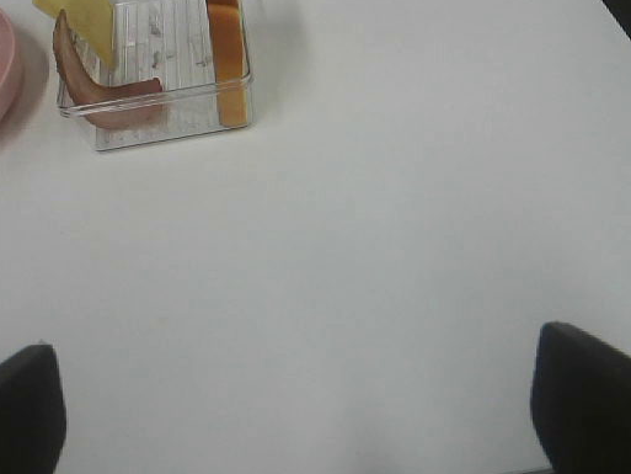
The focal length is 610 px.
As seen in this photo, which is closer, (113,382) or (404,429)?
(404,429)

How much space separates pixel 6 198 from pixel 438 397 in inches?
12.48

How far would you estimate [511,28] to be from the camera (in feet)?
1.594

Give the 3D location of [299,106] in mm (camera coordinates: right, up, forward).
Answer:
(-12, 98, 457)

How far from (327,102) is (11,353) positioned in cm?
27.1

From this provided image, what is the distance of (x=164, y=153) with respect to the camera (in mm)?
440

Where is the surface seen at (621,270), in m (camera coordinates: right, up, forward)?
(0.176, -0.019, 0.367)

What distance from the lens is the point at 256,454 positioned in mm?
322

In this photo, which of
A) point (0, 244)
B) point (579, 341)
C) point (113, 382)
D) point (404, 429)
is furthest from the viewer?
point (0, 244)

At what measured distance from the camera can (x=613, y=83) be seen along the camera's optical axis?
0.448 metres

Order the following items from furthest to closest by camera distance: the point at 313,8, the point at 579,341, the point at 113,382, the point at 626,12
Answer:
the point at 626,12 > the point at 313,8 > the point at 113,382 > the point at 579,341

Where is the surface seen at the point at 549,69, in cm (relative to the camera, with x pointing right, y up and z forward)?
(17.1, 12.3, 45.9)

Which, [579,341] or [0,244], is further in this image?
[0,244]

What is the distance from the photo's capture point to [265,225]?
1.311 feet

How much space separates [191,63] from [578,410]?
442mm

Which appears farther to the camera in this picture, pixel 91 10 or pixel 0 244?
pixel 91 10

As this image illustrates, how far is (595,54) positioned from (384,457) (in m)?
0.334

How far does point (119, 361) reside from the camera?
354mm

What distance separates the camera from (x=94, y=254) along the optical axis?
0.395 metres

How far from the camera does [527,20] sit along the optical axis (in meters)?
0.490

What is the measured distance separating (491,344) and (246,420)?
14.0cm

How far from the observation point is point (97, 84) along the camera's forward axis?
45.0 centimetres

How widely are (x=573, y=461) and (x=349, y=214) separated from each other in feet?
0.969
